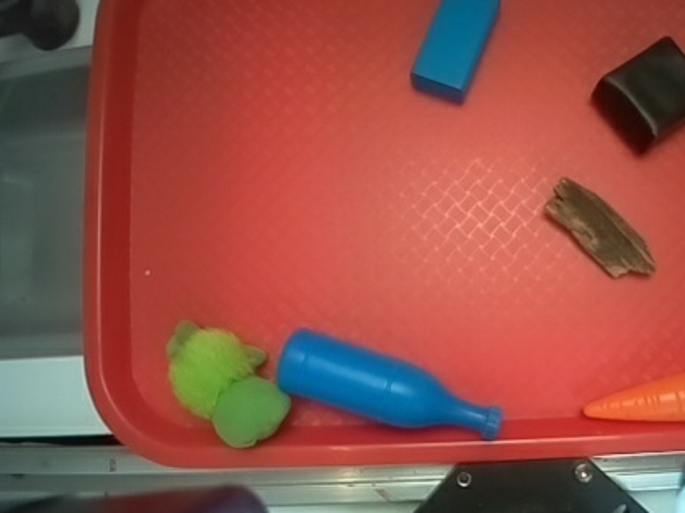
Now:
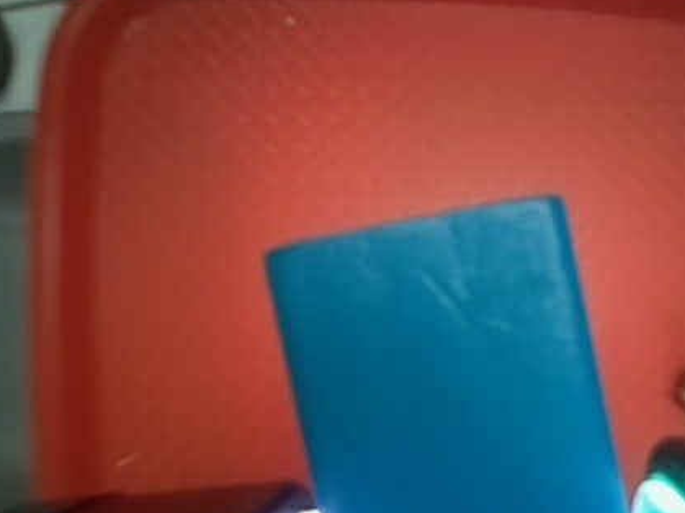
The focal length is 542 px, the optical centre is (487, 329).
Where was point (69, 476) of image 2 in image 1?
[112, 277]
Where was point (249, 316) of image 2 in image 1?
[234, 167]
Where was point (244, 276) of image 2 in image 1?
[231, 141]
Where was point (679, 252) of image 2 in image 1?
[548, 110]
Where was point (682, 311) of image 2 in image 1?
[552, 153]
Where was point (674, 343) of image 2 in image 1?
[546, 178]
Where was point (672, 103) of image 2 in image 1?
[539, 2]
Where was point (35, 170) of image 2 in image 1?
[95, 77]
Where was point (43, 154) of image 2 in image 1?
[101, 66]
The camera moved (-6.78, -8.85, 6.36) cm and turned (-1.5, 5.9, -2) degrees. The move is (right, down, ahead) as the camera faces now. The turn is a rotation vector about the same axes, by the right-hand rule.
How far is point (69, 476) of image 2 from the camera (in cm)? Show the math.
Same point in image 1: (112, 277)
Lens distortion: too large to triangulate
Estimated depth ≈ 17.2 cm
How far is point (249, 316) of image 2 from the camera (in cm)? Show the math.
Same point in image 1: (234, 167)
Lens distortion: small
Without the rotation = (234, 167) rotated by (1.5, -5.9, 2) degrees = (166, 131)
Parallax in y = 131 - 316 = -185 px
Pixels from centre = 131 - 329 = -198 px
Depth = (focal length · move down - pixels from centre · move ahead) / parallax = (542 · (-8.85) - (-198) · 6.36) / (-185) = (-4796.7 - (-1259.28)) / (-185) = -3537.42 / (-185) = 19.1 cm
